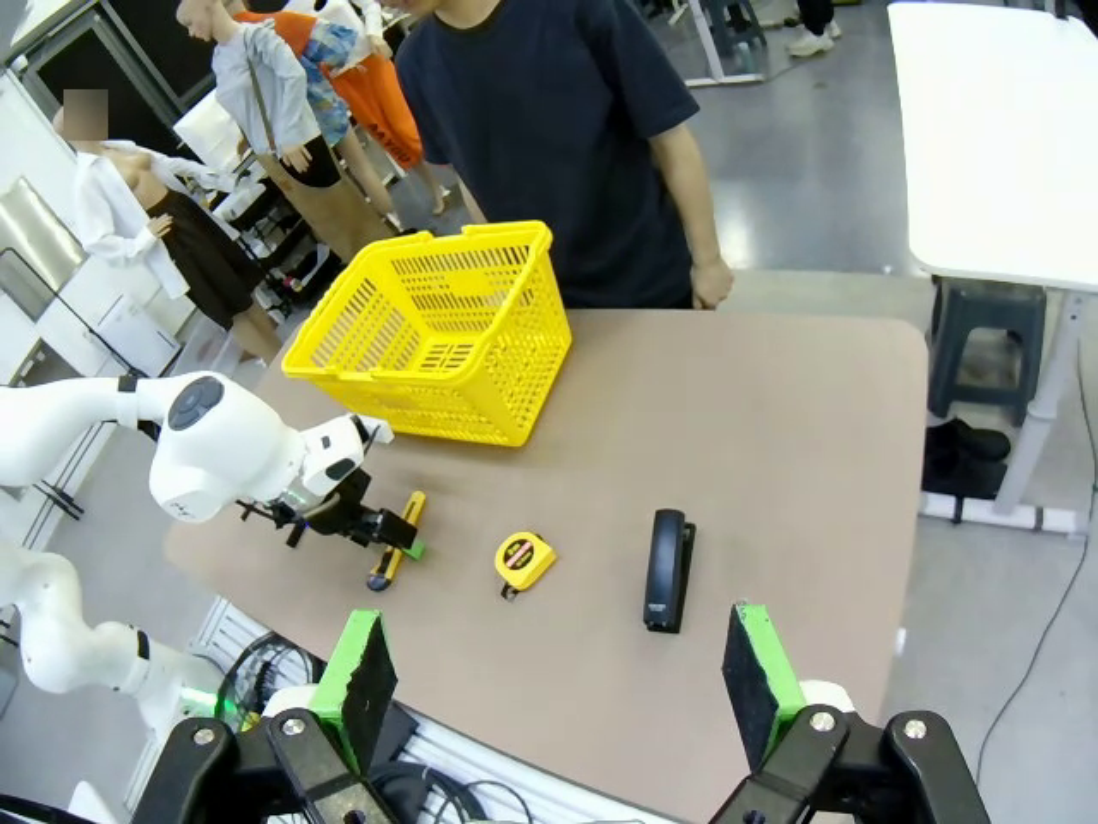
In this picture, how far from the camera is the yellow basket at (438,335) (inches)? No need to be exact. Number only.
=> 39
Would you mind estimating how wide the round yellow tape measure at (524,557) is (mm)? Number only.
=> 62
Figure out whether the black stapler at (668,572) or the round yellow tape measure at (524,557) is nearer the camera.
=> black stapler
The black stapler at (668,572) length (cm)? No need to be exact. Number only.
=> 12
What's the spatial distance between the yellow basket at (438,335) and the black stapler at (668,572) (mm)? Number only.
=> 594
